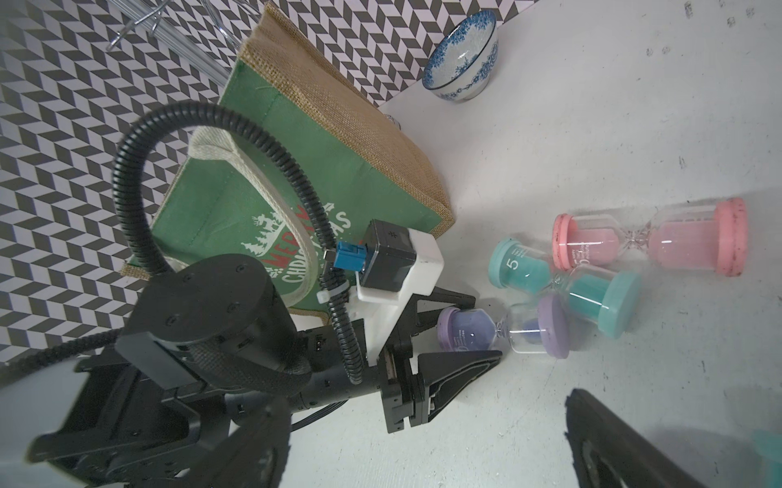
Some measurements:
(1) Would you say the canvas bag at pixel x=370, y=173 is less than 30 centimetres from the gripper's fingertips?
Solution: Yes.
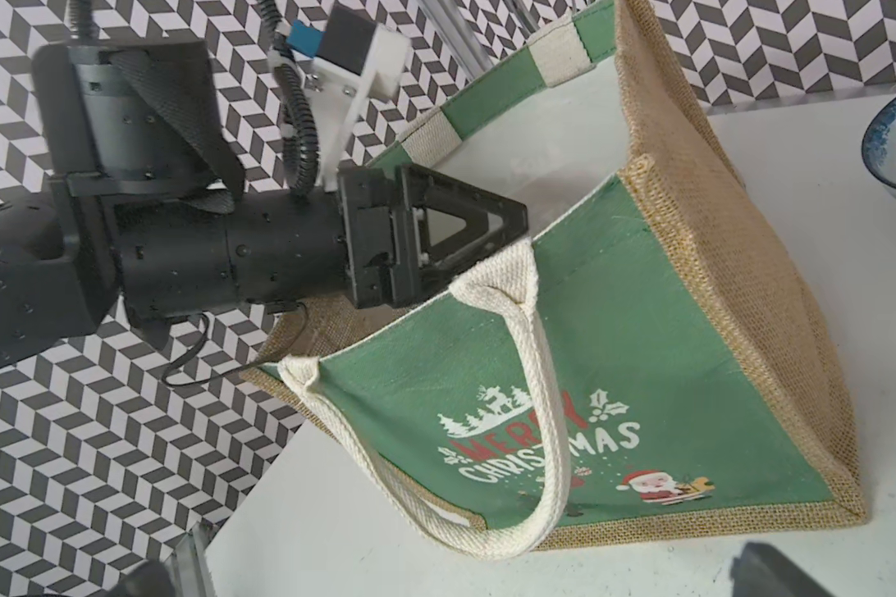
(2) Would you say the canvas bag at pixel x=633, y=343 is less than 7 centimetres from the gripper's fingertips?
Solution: No.
